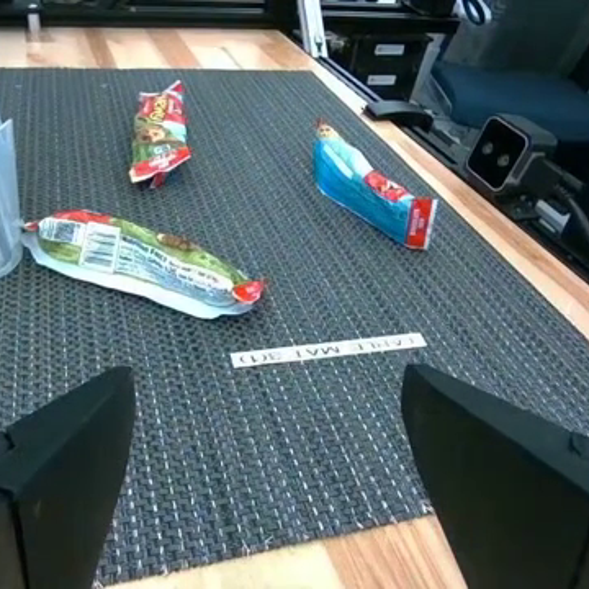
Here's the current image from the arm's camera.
Input: Tell me if the tool tip is pointed at the thin white strip near <411, 341> with no more than 0.05 m of miss. Return a boolean.
Output: false
Input: how far is the thin white strip near <411, 341> in front of gripper along the direction its pointing
Answer in m. Leave out the unit.
Output: 0.158
